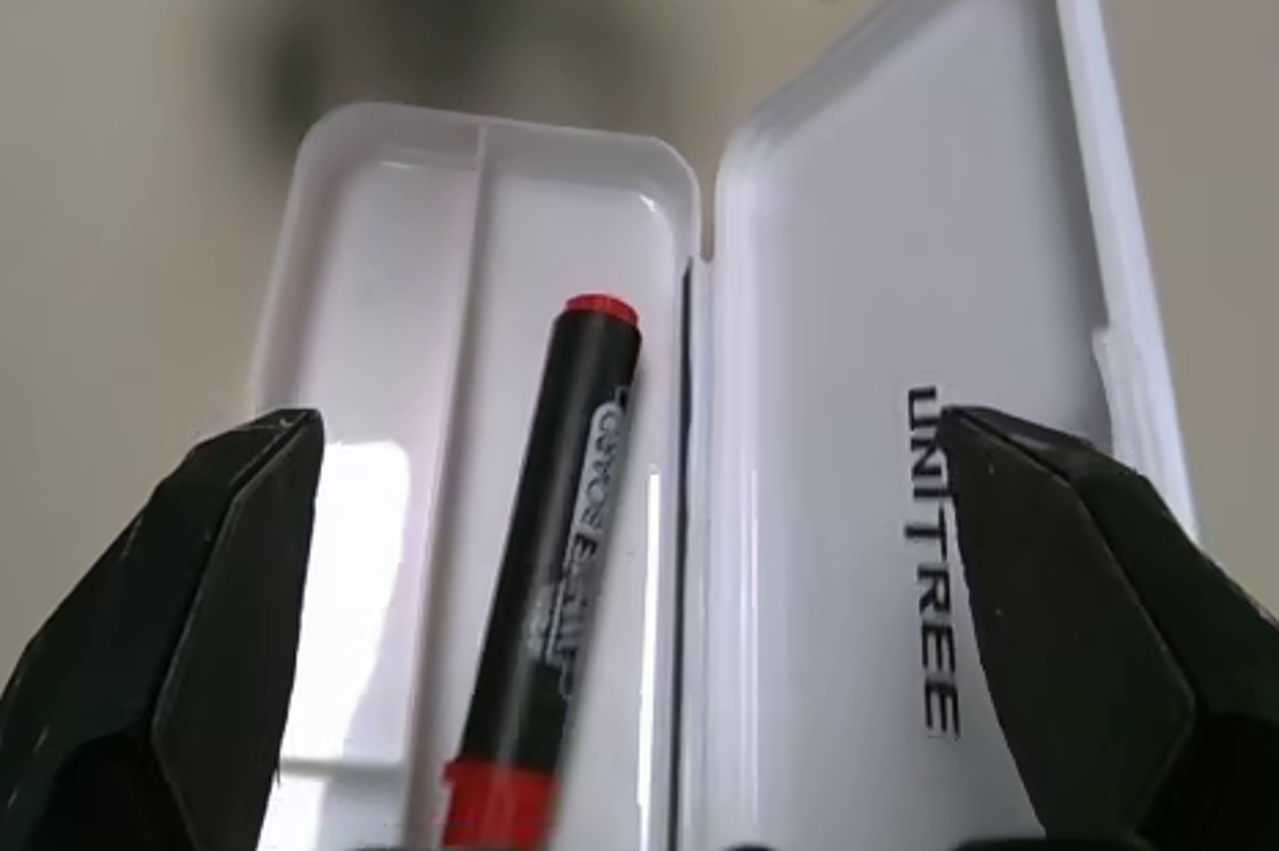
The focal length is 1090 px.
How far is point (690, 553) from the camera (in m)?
0.195
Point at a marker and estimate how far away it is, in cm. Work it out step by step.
Location: (553, 558)
Endpoints: (502, 566), (596, 586)
Apparent size = √((596 - 502)² + (586 - 566)²) = 96 px
Physical size ≈ 1.7 cm
Distance = focal length × physical size / apparent size = 1090 × 1.7 / 96 = 19.3 cm
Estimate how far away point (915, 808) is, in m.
0.142
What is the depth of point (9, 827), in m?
0.069
